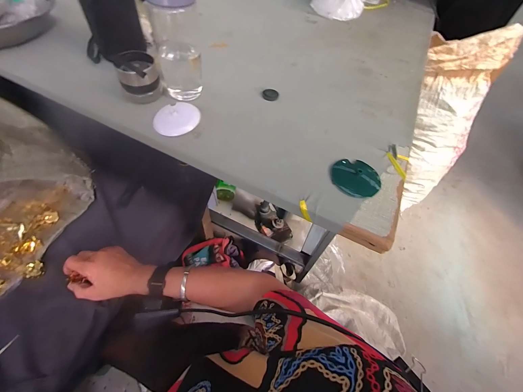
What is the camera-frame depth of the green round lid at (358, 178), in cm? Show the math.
Opposite edges: (330, 178), (380, 178)
True size across the line of sight ≈ 7.7 cm
Size in the image = 380 − 330 = 50 px
Focal length ≈ 250 px
Depth = focal length × true size / size in the image = 250 × 7.7 / 50 = 38.5 cm
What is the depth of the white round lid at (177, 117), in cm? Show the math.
Opposite edges: (153, 119), (200, 119)
True size across the line of sight ≈ 7.8 cm
Size in the image = 200 − 153 = 47 px
Depth = focal length × true size / size in the image = 250 × 7.8 / 47 = 41.5 cm
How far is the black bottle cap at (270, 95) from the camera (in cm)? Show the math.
Opposite edges: (261, 94), (279, 94)
True size across the line of sight ≈ 3.5 cm
Size in the image = 279 − 261 = 18 px
Depth = focal length × true size / size in the image = 250 × 3.5 / 18 = 48.6 cm
